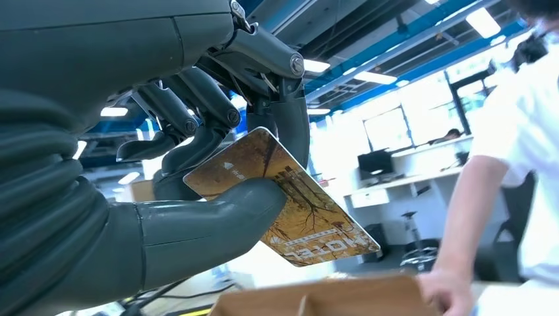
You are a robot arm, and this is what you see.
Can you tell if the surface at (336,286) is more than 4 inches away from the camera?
yep
